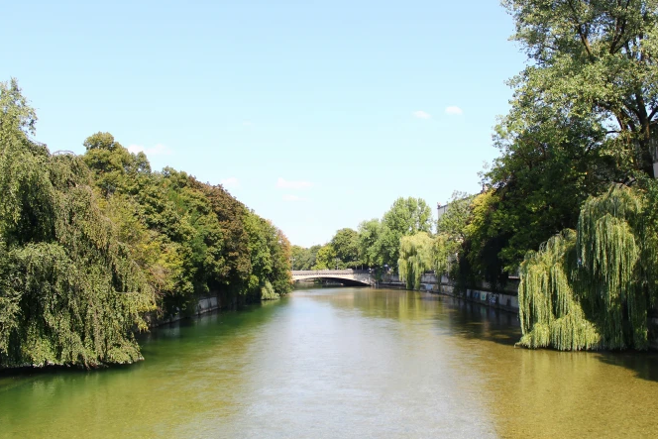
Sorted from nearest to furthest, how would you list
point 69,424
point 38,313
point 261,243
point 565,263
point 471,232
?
point 69,424
point 38,313
point 565,263
point 471,232
point 261,243

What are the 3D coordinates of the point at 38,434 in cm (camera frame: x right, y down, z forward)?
(-787, 582, 1622)

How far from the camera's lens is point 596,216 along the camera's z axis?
2504 centimetres

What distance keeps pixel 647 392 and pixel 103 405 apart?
56.5 feet

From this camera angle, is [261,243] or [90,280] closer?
[90,280]

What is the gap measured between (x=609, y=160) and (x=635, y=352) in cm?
1027

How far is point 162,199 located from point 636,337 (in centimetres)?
2999

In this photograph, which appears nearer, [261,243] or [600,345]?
[600,345]

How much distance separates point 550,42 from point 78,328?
25.9m

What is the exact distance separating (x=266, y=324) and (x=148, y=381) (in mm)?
21670

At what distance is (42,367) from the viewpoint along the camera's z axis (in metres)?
24.4

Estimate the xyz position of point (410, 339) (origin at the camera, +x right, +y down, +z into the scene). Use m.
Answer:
(4.62, 6.78, 33.66)

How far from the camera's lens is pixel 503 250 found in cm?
3657

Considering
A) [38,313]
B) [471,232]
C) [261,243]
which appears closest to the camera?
[38,313]

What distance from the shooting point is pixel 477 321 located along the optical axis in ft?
139

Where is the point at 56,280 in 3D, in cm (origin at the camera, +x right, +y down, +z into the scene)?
(-992, 225, 2198)

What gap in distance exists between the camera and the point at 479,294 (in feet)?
194

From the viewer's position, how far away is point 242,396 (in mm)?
20276

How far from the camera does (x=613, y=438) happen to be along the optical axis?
14.5 m

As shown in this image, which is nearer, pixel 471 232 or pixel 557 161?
pixel 557 161

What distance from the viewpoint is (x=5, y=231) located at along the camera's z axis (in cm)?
2188

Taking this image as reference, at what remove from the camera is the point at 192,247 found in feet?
144

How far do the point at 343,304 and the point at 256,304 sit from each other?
10.4m
